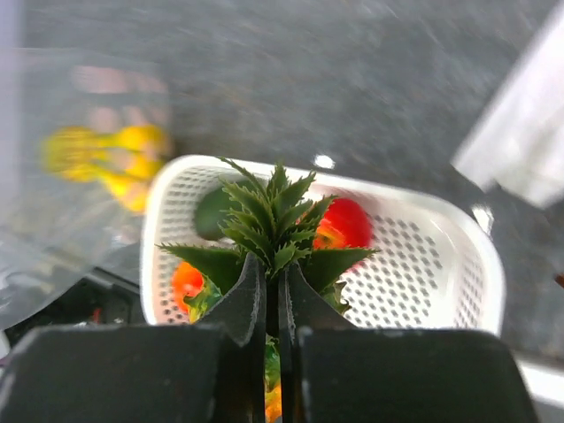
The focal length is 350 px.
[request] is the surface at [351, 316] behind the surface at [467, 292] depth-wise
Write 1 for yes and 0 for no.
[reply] 1
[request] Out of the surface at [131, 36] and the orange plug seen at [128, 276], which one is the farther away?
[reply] Not in view.
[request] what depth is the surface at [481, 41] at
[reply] 12.6 inches.
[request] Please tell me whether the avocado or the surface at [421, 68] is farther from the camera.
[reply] The avocado.
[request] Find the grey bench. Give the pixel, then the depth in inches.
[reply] [308, 88], 15.6 inches
